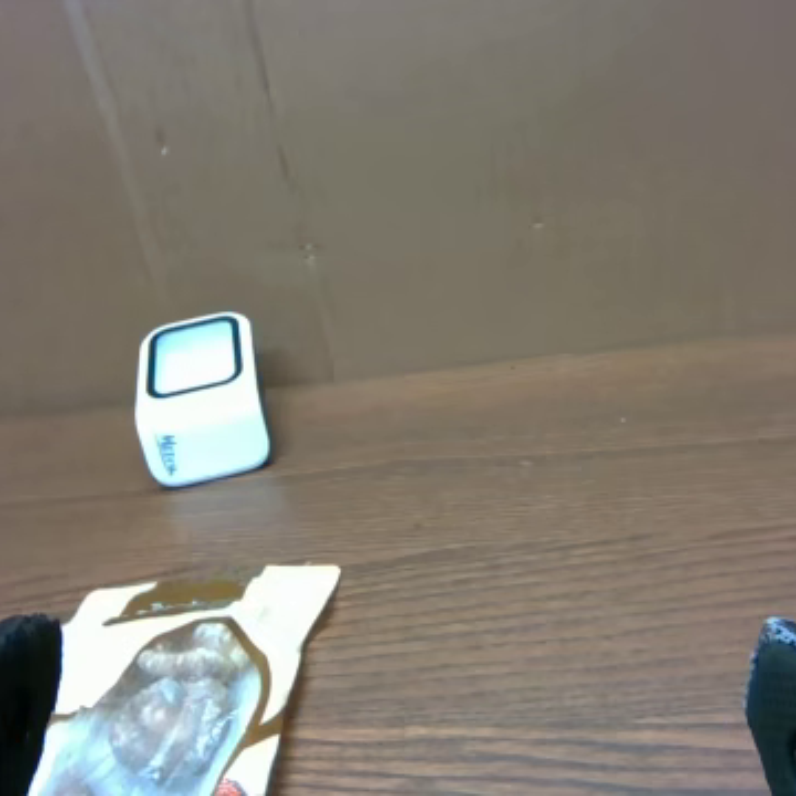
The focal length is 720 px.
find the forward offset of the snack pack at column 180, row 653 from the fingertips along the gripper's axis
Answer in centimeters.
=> 18.3
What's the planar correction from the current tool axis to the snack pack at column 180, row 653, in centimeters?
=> left 10.4, down 17.9
